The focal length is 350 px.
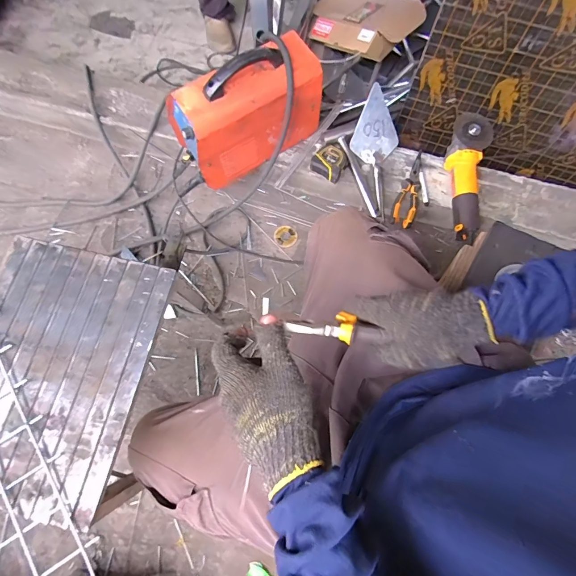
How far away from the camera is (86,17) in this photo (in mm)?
1542

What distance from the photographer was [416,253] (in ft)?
1.918

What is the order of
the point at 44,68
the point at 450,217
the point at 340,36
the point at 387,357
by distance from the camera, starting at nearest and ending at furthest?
1. the point at 387,357
2. the point at 450,217
3. the point at 44,68
4. the point at 340,36

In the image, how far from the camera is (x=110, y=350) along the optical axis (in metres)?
0.487

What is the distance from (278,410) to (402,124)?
91.5cm

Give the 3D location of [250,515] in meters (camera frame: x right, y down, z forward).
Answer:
(-0.046, 0.279, 0.431)

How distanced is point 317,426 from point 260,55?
694mm

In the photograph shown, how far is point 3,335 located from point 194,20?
161.9cm

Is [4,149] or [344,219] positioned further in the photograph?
[4,149]

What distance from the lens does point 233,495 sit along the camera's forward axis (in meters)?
0.446

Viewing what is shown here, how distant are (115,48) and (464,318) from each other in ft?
5.931

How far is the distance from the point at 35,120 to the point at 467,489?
4.396 ft

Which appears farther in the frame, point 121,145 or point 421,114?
point 121,145

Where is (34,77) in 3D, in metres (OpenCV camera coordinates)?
(-0.713, -0.591, 0.989)

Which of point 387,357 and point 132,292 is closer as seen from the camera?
point 387,357

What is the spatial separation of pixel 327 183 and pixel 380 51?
585mm

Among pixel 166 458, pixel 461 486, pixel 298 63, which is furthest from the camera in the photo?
pixel 298 63

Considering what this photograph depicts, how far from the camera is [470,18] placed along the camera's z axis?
73.3 centimetres

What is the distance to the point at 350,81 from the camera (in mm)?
1338

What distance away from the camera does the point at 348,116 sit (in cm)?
117.2

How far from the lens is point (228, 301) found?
2.995ft

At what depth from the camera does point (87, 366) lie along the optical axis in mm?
481

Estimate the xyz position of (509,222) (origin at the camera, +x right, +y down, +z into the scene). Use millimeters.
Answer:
(547, -163, 867)
